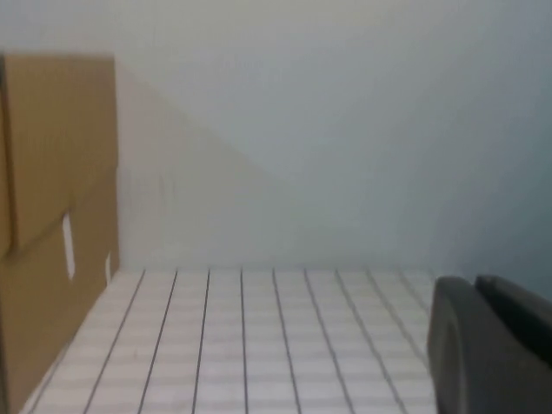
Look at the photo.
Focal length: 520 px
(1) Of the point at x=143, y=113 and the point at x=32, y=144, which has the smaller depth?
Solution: point at x=32, y=144
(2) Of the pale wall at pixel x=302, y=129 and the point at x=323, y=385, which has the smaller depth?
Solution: point at x=323, y=385
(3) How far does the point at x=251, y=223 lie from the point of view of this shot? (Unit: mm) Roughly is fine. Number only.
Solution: 816
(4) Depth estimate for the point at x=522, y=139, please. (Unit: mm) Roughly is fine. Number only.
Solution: 806
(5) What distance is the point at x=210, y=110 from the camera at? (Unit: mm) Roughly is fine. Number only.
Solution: 762
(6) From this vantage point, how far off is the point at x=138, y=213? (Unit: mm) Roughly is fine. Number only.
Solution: 799
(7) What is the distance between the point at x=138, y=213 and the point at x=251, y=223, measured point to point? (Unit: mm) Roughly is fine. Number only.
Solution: 173
